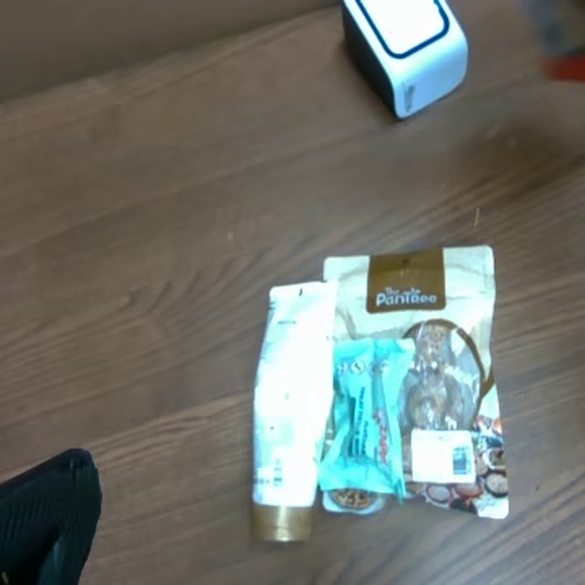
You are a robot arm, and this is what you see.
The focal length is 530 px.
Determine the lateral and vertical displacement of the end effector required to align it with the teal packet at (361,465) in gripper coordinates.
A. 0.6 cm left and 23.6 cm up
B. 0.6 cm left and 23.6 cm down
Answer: B.
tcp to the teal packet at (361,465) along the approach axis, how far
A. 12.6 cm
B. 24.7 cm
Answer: B.
